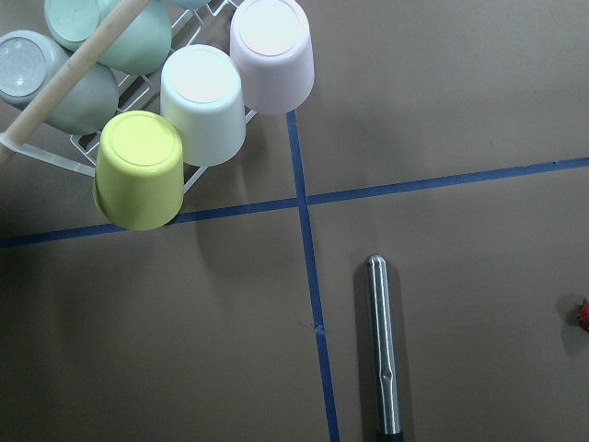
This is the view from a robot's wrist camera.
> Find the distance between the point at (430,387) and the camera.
17.0 in
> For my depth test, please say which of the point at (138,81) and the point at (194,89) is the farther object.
The point at (138,81)
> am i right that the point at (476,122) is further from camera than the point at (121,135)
Yes
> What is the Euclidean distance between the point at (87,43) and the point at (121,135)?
2.6 in
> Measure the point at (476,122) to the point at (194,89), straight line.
11.8 in
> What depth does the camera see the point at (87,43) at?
11.5 in
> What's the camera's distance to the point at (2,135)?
11.3 in
